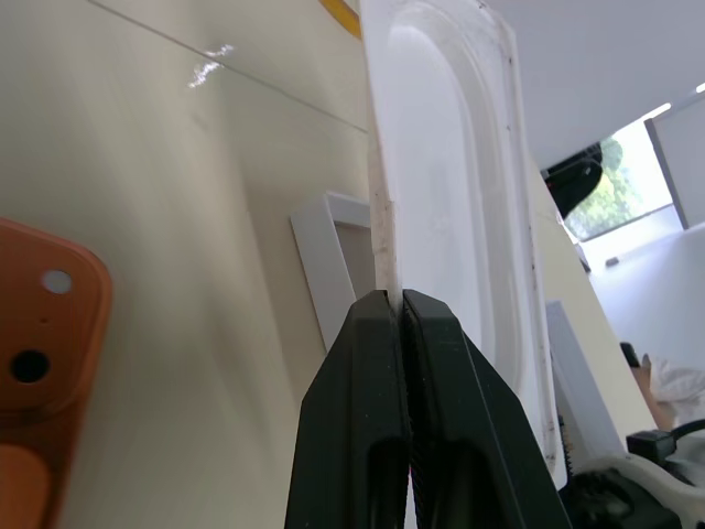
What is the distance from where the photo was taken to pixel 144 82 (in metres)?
0.16

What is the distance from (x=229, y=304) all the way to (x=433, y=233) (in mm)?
75

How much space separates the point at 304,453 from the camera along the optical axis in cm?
6.0

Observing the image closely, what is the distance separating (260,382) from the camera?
0.15 metres

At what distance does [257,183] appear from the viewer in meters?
0.19

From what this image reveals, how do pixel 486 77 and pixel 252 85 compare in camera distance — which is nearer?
pixel 486 77

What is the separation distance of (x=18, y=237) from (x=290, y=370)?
94mm

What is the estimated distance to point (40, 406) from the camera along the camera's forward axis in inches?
3.68

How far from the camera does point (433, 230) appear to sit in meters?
0.15

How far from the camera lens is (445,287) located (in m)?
0.15

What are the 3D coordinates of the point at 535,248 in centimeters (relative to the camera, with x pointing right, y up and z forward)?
(7.6, 0.8, 18.2)

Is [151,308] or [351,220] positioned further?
[351,220]

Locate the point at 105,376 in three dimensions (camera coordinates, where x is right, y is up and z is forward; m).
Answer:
(-0.065, -0.029, 0.113)

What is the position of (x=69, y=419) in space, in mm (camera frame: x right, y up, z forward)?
(-65, -35, 98)

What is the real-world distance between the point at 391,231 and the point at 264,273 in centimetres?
9.1

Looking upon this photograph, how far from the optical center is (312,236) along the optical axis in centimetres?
19.3

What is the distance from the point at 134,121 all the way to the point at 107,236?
0.05m

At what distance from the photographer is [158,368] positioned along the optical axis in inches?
4.86

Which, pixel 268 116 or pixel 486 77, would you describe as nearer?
pixel 486 77

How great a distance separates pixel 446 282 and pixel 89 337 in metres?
0.11

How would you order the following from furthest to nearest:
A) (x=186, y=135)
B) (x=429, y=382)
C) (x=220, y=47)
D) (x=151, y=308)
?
(x=220, y=47) → (x=186, y=135) → (x=151, y=308) → (x=429, y=382)

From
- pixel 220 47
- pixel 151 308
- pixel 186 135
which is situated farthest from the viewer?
pixel 220 47

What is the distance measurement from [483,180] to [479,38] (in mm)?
56
